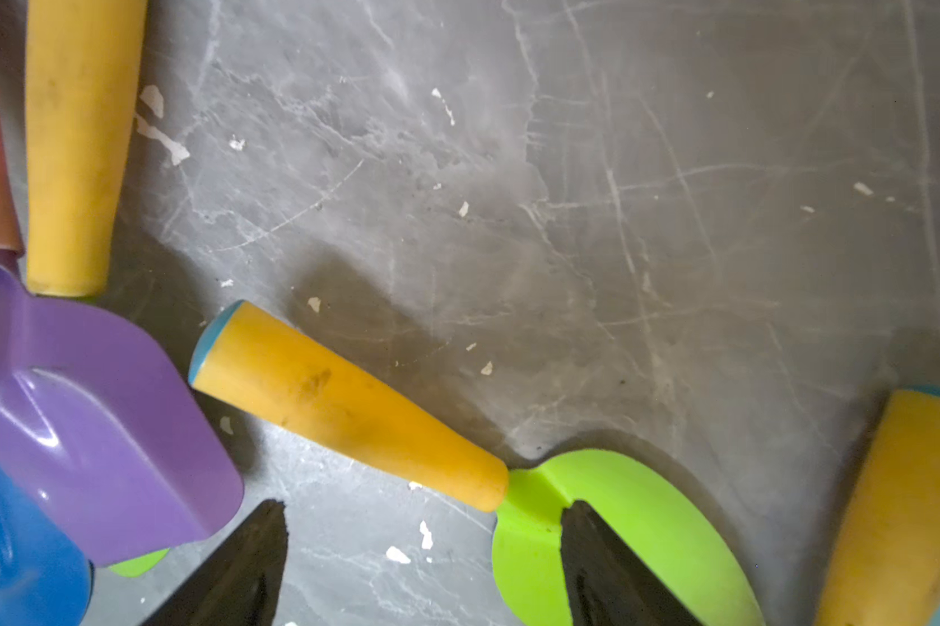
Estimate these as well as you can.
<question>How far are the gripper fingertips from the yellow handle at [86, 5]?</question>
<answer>152 millimetres.</answer>
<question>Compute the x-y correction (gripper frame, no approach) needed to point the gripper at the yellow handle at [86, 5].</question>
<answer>Left: 88 millimetres / up: 109 millimetres.</answer>
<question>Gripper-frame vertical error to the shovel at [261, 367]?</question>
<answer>Up: 28 millimetres.</answer>
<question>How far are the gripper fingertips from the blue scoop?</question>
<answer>173 millimetres.</answer>
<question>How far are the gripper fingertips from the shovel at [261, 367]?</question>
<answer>55 millimetres.</answer>
